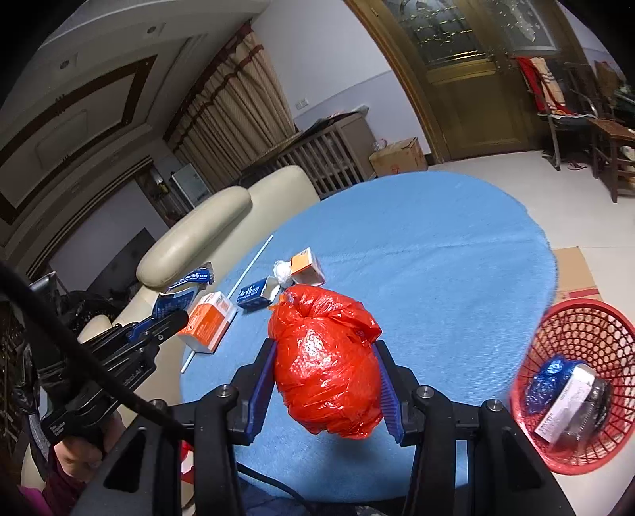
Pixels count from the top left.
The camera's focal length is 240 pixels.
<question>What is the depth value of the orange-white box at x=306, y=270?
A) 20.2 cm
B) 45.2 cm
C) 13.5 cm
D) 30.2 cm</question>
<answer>B</answer>
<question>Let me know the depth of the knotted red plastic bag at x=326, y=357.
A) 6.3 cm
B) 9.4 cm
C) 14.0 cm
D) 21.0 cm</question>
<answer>B</answer>
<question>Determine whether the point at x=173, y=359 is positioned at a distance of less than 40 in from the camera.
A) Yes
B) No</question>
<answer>A</answer>
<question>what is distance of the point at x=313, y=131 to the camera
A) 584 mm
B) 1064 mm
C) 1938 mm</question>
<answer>C</answer>
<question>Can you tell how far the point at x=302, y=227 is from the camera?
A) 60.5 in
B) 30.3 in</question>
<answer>B</answer>
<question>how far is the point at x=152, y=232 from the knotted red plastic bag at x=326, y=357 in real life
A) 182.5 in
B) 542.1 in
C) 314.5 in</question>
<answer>A</answer>
